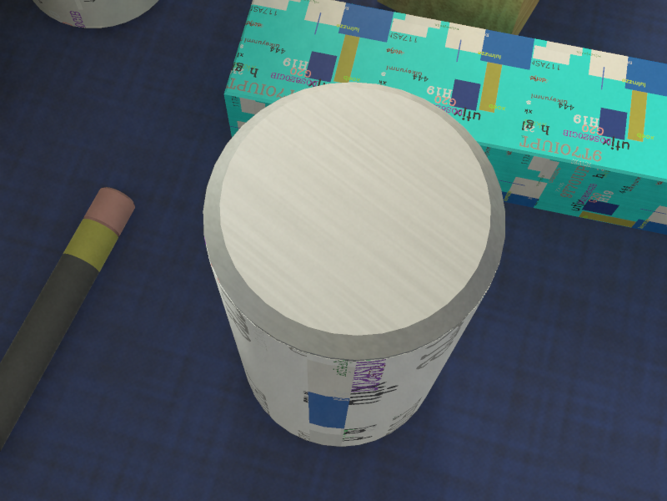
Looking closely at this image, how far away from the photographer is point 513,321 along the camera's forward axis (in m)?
0.30

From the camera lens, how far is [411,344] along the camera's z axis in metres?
0.17

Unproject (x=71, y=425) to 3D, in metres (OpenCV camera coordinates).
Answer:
(-0.087, 0.058, 0.285)

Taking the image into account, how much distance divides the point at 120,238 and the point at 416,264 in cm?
16.3

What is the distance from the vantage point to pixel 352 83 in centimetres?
19.7

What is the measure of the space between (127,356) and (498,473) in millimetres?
131

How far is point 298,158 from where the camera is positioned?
186 millimetres

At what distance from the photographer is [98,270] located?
0.30m

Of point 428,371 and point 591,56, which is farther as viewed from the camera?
point 591,56

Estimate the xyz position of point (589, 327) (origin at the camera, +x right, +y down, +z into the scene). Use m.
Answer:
(0.090, 0.027, 0.301)

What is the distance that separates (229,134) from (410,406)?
0.436ft

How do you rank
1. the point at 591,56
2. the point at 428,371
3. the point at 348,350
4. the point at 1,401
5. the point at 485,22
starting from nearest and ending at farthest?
the point at 348,350
the point at 428,371
the point at 1,401
the point at 591,56
the point at 485,22

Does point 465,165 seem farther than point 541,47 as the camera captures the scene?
No

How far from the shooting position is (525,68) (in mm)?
294

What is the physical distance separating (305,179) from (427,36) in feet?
0.44

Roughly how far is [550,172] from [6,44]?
8.54 inches

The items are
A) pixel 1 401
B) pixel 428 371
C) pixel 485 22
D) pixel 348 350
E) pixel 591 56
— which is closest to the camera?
pixel 348 350

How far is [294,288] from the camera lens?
175mm

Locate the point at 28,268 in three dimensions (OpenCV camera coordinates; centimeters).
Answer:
(-10.9, 0.6, 30.5)

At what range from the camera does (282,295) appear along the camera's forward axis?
175 millimetres

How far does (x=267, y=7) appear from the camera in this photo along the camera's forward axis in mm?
302

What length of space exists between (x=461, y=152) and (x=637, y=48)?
193mm

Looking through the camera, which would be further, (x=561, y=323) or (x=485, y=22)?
(x=485, y=22)
